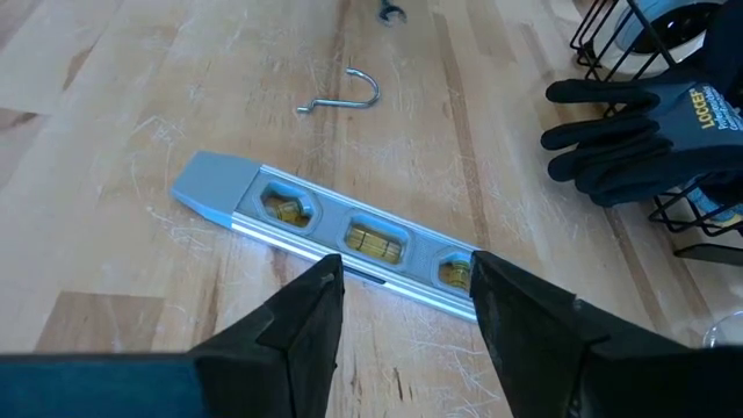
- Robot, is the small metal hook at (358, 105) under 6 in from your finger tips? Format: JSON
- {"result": false}
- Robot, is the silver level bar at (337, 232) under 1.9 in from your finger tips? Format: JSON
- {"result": false}
